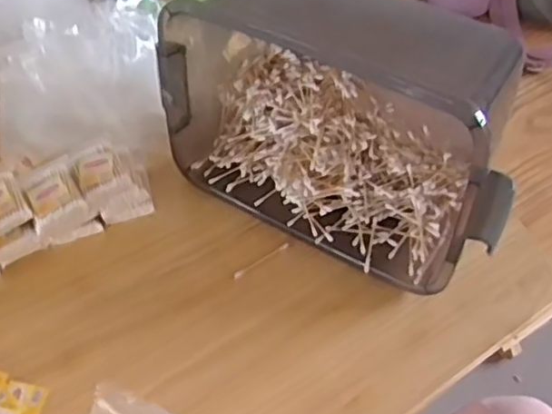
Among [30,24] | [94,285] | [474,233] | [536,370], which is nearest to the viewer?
[474,233]

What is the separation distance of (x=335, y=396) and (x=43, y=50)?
20.47 inches

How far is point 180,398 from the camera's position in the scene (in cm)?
64.4

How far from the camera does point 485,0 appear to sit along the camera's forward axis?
3.468 feet

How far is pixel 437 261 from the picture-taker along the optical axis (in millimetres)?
695

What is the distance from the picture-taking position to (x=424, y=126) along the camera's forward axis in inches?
31.21

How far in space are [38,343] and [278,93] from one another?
386 millimetres

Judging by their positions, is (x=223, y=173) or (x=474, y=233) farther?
(x=223, y=173)

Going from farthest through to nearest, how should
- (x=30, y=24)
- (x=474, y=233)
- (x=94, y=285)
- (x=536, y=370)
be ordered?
1. (x=536, y=370)
2. (x=30, y=24)
3. (x=94, y=285)
4. (x=474, y=233)

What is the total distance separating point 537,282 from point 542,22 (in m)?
0.546

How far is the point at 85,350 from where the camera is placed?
0.660 m

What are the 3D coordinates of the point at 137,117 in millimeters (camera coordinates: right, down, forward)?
(-185, -121, 864)

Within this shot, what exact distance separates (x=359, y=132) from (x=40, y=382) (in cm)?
44.3

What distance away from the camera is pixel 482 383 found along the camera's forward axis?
120.5 cm

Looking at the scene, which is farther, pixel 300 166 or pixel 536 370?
pixel 536 370

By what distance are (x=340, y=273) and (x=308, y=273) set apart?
0.117 feet

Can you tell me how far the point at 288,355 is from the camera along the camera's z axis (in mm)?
666

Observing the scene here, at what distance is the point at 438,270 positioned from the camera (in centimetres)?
68.9

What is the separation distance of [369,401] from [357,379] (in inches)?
0.96

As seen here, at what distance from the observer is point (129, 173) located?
29.40 inches

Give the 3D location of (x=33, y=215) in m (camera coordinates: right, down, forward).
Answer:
(-0.261, 0.008, 0.706)

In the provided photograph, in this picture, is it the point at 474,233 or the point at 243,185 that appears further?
the point at 243,185

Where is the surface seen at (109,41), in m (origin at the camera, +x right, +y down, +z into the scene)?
(-0.221, -0.221, 0.854)
